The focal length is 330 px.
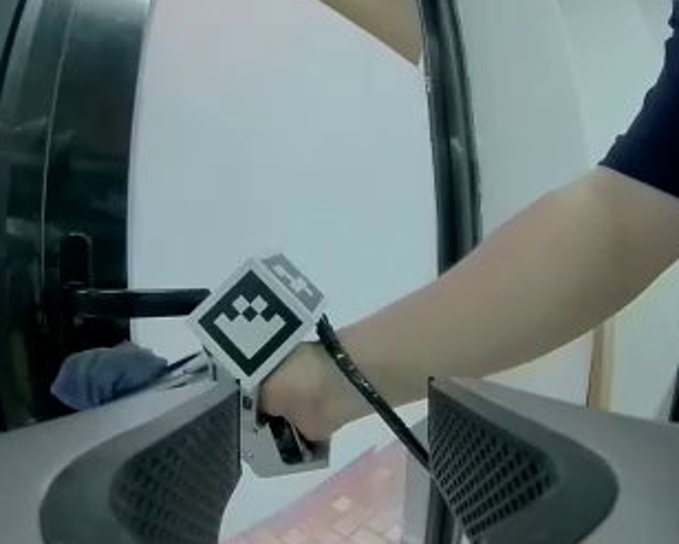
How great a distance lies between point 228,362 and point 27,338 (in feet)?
0.598

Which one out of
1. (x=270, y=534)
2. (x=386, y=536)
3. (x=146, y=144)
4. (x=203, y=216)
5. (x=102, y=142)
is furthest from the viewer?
(x=386, y=536)

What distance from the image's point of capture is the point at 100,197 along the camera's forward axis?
26.2cm

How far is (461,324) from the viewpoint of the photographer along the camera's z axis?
8.90 inches

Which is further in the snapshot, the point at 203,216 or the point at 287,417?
the point at 203,216

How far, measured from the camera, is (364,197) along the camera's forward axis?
22.06 inches

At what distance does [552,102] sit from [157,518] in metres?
0.953

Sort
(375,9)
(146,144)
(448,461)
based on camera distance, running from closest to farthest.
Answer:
1. (448,461)
2. (146,144)
3. (375,9)

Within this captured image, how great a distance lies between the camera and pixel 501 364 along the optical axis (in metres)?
0.233

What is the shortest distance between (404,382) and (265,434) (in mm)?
107

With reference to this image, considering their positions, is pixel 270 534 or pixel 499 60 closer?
pixel 270 534

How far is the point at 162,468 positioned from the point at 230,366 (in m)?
0.156

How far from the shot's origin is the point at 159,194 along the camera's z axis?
0.316 m

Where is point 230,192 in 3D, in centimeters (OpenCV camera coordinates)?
(-13.1, -9.4, 37.9)

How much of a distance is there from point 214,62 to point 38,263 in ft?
0.986

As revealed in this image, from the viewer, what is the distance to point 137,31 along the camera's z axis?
0.264 m

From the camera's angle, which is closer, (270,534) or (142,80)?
(142,80)

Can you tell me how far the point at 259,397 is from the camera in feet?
0.728

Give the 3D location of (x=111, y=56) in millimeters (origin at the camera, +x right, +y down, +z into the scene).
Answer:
(-229, -210, 249)

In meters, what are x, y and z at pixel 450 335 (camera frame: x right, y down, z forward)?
(0.077, 0.045, 0.228)

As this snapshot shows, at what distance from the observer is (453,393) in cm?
8.4

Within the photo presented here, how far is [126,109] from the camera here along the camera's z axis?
0.885ft

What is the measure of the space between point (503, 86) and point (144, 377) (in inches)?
37.21
